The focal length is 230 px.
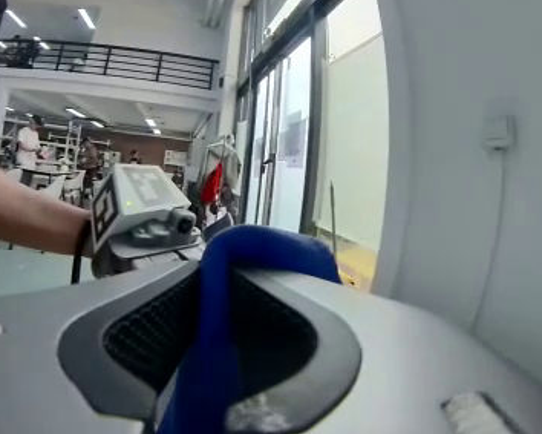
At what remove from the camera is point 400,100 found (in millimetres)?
698

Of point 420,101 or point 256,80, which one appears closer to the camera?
point 420,101

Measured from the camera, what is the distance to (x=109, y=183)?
0.196 meters

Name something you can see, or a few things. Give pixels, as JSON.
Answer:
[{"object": "cloth", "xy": [210, 350]}]

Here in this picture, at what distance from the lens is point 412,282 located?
726 mm

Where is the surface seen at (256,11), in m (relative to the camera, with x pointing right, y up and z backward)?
(-0.077, 3.309, -2.877)

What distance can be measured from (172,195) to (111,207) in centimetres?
6.8

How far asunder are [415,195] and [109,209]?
803 mm

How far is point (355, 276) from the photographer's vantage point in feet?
4.562

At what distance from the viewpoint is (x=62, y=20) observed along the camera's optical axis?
2.486 meters

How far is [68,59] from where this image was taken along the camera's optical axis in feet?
9.976

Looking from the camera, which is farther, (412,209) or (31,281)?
(31,281)

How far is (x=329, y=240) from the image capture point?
1.652m

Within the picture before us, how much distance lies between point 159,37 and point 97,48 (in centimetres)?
146.6

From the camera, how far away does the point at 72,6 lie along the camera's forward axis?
7.711 ft

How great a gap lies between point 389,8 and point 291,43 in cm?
156.0

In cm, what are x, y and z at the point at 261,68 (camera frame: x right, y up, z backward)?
(-5.9, 188.1, -259.5)

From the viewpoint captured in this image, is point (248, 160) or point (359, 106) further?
point (248, 160)
